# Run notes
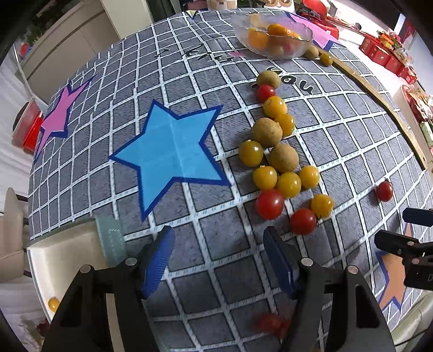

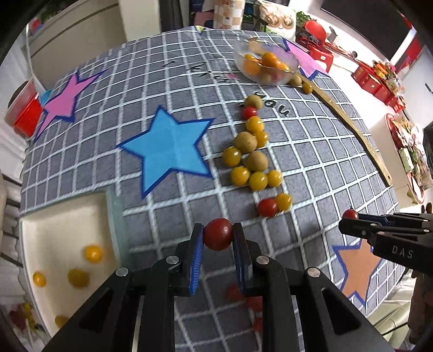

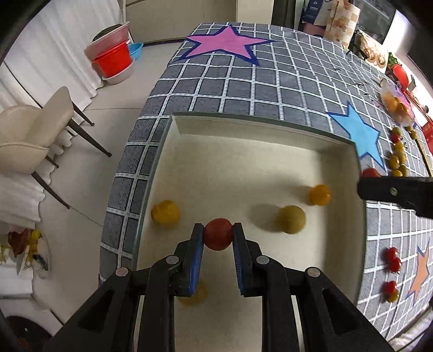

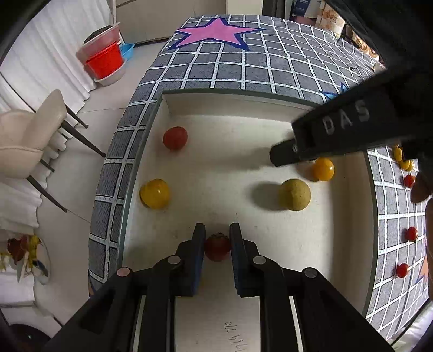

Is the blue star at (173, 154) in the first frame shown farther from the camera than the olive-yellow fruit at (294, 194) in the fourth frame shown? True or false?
true
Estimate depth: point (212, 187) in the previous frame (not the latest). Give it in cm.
about 16.4 centimeters
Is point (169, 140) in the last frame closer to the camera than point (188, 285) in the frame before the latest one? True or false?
false
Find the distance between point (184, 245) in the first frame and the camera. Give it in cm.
about 13.3 centimeters
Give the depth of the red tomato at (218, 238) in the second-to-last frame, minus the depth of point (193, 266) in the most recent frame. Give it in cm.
3.1 centimeters
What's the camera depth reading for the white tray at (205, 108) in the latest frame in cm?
about 16.1 centimeters
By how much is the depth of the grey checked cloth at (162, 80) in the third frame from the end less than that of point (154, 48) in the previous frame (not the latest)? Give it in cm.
99.4 centimeters
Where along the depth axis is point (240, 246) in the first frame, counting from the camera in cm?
about 12.9 centimeters
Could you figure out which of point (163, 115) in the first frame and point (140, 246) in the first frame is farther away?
point (163, 115) in the first frame
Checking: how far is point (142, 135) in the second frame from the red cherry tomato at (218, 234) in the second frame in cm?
about 17.0 centimeters
